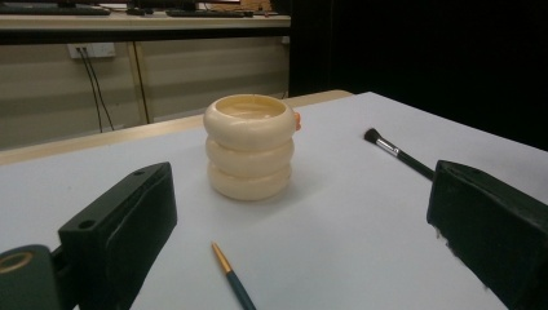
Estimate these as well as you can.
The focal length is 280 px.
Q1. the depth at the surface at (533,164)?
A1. About 0.430 m from the camera.

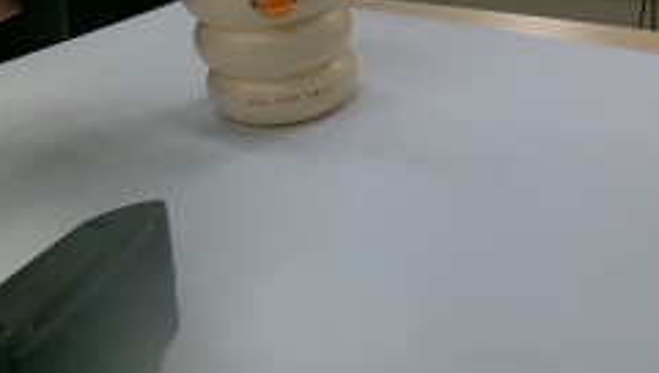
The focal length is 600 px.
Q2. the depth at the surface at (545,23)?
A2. About 0.541 m from the camera.

